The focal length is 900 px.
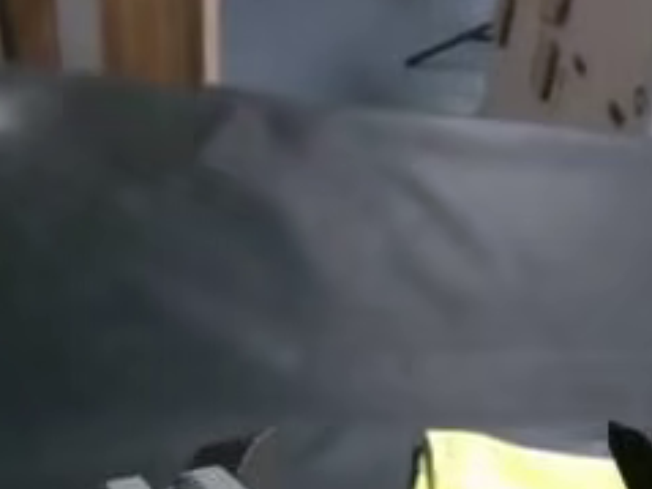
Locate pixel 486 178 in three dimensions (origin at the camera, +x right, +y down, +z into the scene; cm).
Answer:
(6.9, -2.8, 37.7)

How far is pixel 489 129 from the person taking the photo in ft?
1.343

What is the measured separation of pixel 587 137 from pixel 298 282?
17.6 cm

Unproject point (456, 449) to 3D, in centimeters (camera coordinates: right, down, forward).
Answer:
(3.8, 5.9, 25.8)

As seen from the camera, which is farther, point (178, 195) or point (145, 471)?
point (178, 195)

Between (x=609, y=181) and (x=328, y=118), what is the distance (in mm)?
128

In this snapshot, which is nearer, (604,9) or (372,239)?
(372,239)

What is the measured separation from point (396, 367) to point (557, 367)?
5.4cm

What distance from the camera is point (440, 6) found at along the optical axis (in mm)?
2671

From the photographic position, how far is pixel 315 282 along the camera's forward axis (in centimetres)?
31.5

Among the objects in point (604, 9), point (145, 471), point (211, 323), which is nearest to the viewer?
point (145, 471)

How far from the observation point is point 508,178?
37.8 centimetres

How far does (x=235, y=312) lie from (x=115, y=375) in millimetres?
44

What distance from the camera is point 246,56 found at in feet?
7.604

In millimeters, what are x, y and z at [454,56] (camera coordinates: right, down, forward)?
(351, -508, 2399)

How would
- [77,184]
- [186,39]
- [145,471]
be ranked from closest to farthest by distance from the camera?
[145,471], [77,184], [186,39]

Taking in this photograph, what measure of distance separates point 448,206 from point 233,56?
6.639 feet

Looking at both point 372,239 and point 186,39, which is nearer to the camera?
point 372,239

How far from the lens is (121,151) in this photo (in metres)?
0.371

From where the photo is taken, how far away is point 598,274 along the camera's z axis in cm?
33.1

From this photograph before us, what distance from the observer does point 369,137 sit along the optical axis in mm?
396

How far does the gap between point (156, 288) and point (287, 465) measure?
0.085 meters

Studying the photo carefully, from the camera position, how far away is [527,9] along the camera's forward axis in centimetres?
157.6
